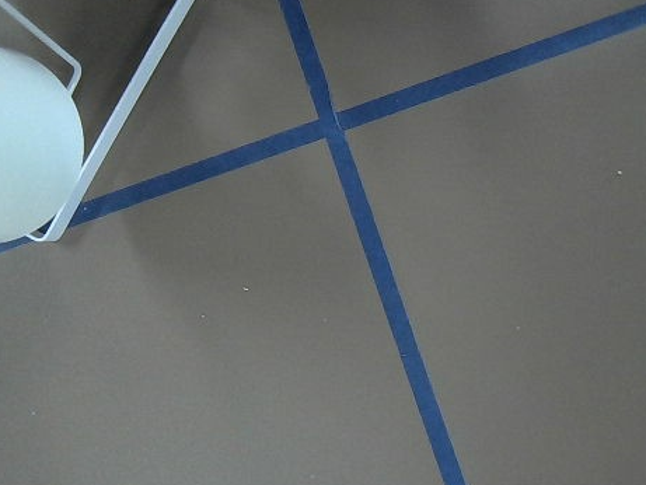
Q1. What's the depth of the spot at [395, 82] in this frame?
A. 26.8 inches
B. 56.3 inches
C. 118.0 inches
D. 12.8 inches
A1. D. 12.8 inches

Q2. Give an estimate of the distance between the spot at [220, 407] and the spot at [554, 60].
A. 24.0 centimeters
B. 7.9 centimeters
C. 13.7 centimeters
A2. A. 24.0 centimeters

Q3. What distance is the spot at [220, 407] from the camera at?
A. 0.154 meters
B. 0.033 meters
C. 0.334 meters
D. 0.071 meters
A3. C. 0.334 meters

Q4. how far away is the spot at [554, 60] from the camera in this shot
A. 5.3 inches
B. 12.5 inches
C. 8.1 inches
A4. B. 12.5 inches

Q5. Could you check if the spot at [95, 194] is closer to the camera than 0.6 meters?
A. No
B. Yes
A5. B. Yes

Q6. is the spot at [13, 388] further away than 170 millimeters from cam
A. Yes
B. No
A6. A. Yes

